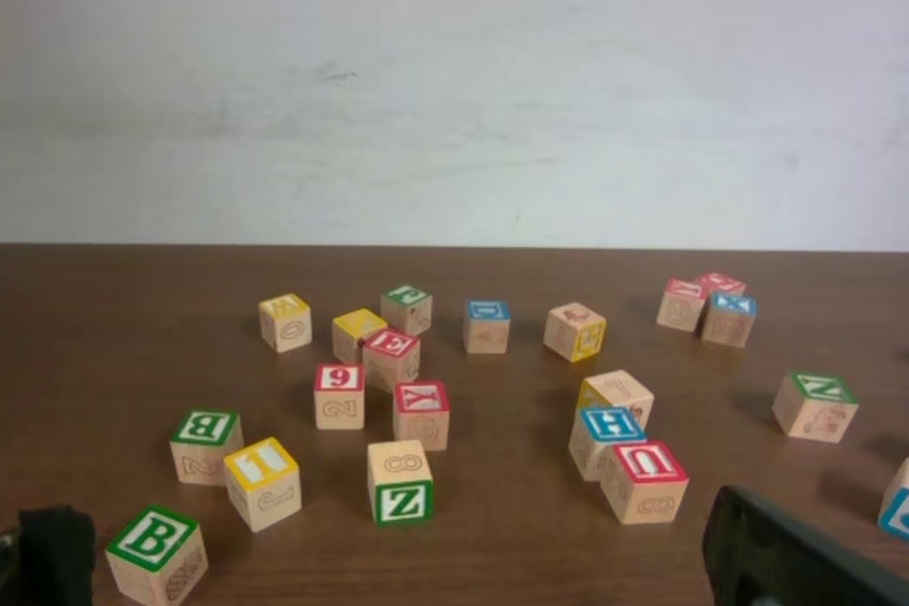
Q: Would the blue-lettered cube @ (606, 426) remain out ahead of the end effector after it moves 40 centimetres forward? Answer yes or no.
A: no
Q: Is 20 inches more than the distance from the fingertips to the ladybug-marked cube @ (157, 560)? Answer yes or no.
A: yes
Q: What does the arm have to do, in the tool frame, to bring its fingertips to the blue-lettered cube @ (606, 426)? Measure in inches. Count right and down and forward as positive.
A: [+5.0, +4.9, +7.9]
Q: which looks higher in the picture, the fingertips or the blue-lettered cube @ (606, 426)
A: the blue-lettered cube @ (606, 426)
